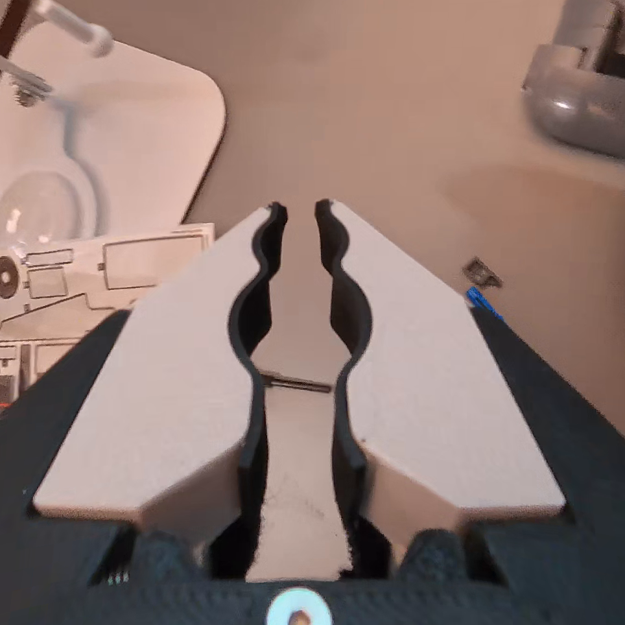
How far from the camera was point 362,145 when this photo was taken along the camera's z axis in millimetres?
232

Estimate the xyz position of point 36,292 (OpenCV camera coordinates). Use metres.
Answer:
(-0.151, -0.013, 0.282)

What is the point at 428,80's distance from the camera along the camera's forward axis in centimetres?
22.3

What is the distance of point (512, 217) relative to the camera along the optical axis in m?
0.209

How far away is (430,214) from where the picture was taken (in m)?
0.221

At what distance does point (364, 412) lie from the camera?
0.077 metres

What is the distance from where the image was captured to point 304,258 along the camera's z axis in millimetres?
240

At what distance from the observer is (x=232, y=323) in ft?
0.302

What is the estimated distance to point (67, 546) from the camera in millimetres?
62

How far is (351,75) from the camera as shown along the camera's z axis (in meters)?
0.235
